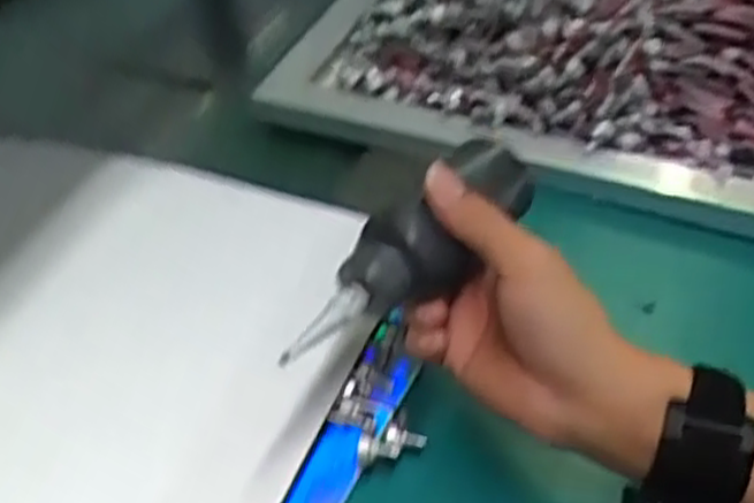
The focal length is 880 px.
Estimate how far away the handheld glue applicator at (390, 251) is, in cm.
38.5
